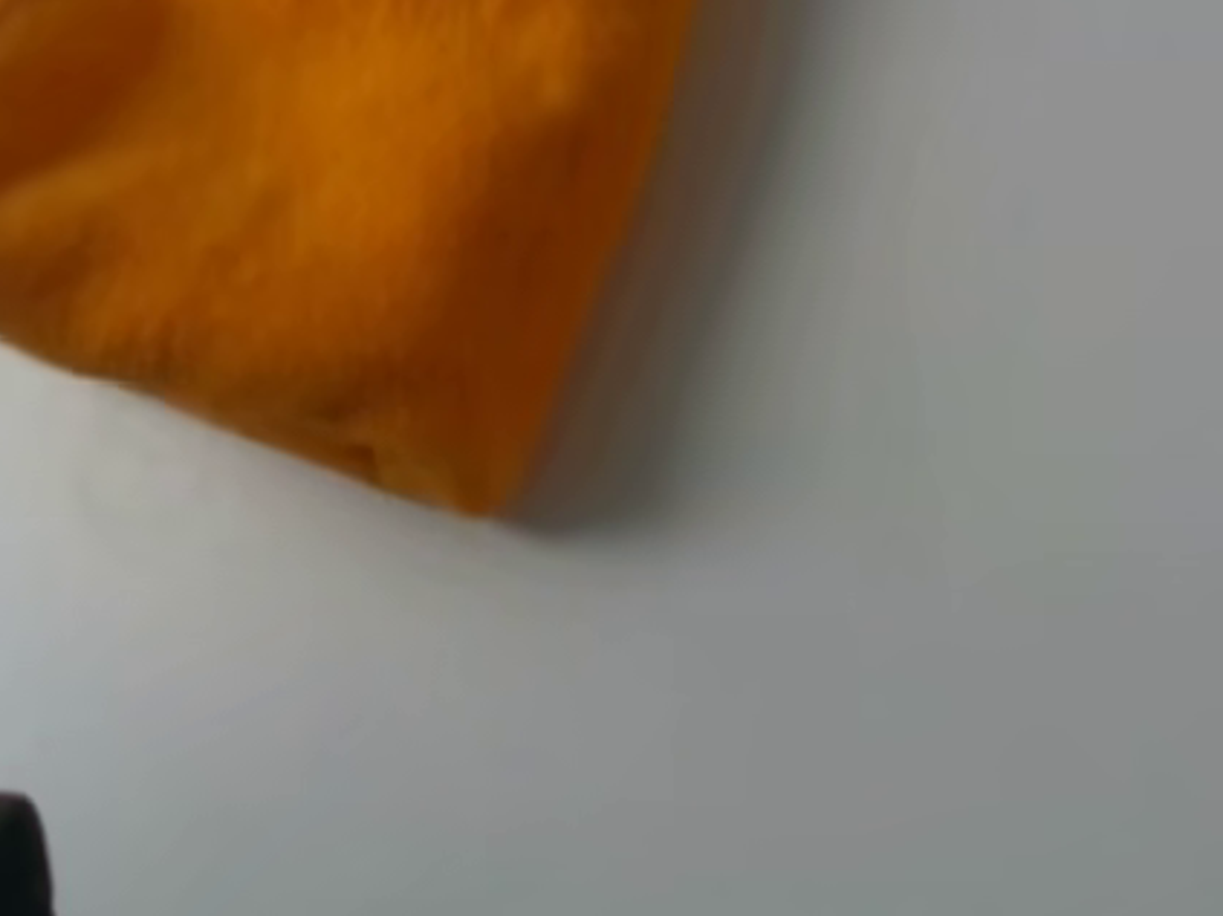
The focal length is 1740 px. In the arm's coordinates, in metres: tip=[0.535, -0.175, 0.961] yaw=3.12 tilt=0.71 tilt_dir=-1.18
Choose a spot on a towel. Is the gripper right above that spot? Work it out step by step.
Towel: pixel (284, 125)
Spot straight below the gripper: (1089, 837)
Error right in the picture ≈ -0.158 m
Error up in the picture ≈ 0.153 m
Picture right, in the arm's axes = (cos(yaw), sin(yaw)) = (cos(3.12), sin(3.12)) = (-1.000, 0.022)
Picture up, in the arm's axes = (-sin(yaw), cos(yaw)) = (-0.022, -1.000)
Move = error right × picture right + error up × picture up = -0.158 × (-1.000, 0.022) + 0.153 × (-0.022, -1.000) = (0.155, -0.156) m
Target = tip + move = (0.535, -0.175) + (0.155, -0.156) = (0.690, -0.331) m
Distance to move = √(0.155² + (-0.156)²) = 0.220 m
Lined up (within 0.02 m)? 0.220 ≥ 0.02, so no
